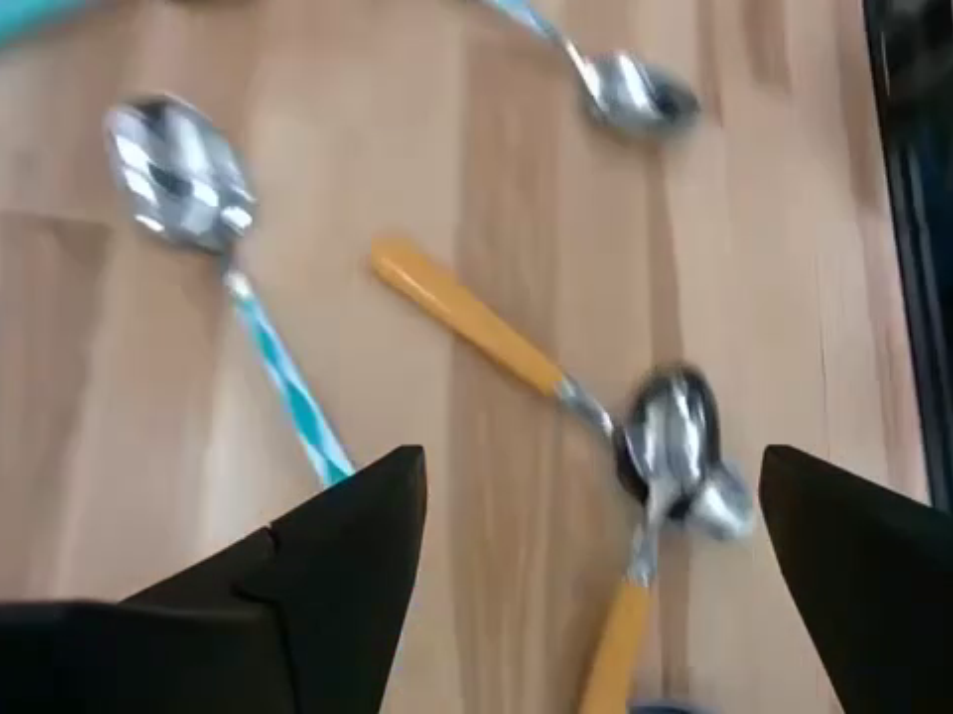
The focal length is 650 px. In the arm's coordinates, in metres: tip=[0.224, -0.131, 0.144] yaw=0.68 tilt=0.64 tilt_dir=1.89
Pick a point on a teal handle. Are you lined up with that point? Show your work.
Teal handle: pixel (324, 453)
Where the gripper would land, going straight down: (466, 505)
Offset right in the picture ≈ -0.055 m
Offset up in the picture ≈ 0.018 m
Picture right, in the arm's axes = (cos(yaw), sin(yaw)) = (cos(0.68), sin(0.68)) = (0.778, 0.629)
Picture up, in the arm's axes = (-sin(yaw), cos(yaw)) = (-0.629, 0.778)
Move = offset right × picture right + offset up × picture up = -0.055 × (0.778, 0.629) + 0.018 × (-0.629, 0.778) = (-0.054, -0.021) m
Goal = tip + move = (0.224, -0.131) + (-0.054, -0.021) = (0.170, -0.152) m
Distance to move = √((-0.054)² + (-0.021)²) = 0.058 m
Lined up (within 0.02 m)? 0.058 ≥ 0.02, so no
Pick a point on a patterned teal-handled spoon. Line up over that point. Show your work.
Patterned teal-handled spoon: pixel (175, 161)
Where the gripper would land, going straight down: (466, 505)
Offset right in the picture ≈ -0.116 m
Offset up in the picture ≈ 0.126 m
Picture right, in the arm's axes = (cos(yaw), sin(yaw)) = (cos(0.68), sin(0.68)) = (0.778, 0.629)
Picture up, in the arm's axes = (-sin(yaw), cos(yaw)) = (-0.629, 0.778)
Move = offset right × picture right + offset up × picture up = -0.116 × (0.778, 0.629) + 0.126 × (-0.629, 0.778) = (-0.170, 0.025) m
Goal = tip + move = (0.224, -0.131) + (-0.170, 0.025) = (0.054, -0.106) m
Distance to move = √((-0.170)² + 0.025²) = 0.172 m
Already lined up (within 0.02 m)? 0.172 ≥ 0.02, so no
